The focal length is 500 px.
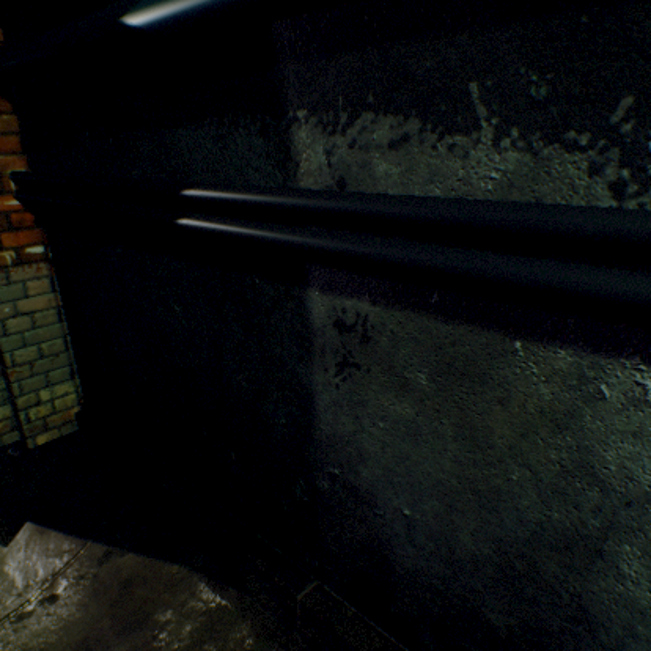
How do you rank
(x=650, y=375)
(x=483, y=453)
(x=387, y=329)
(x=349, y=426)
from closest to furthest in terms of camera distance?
(x=650, y=375) < (x=483, y=453) < (x=387, y=329) < (x=349, y=426)

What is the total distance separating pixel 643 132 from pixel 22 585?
10.0 feet

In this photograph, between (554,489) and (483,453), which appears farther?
(483,453)

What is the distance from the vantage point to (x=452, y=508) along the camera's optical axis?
136 centimetres

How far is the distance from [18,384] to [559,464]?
2.82 m

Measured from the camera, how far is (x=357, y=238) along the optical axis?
3.87ft

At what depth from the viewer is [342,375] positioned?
1.50 metres

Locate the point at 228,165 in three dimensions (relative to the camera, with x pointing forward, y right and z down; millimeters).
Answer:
(1579, -307, -493)

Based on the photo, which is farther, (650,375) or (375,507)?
(375,507)

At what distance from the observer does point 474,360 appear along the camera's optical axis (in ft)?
3.93

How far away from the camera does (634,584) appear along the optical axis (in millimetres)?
1085

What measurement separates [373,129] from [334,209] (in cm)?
20

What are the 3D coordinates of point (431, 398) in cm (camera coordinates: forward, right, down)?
(131, 27, 19)

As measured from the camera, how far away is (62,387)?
2.97 m

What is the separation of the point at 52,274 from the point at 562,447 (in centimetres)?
273

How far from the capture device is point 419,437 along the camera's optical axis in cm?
137

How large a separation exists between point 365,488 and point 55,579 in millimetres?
1872

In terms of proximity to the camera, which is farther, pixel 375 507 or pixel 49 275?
pixel 49 275

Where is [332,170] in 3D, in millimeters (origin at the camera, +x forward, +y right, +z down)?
(1316, 12, -391)

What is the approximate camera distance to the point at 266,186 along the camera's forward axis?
149 centimetres

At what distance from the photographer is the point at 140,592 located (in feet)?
7.23

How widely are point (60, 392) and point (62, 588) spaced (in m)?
1.15

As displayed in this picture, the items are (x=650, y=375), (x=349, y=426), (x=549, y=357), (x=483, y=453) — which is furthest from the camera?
(x=349, y=426)
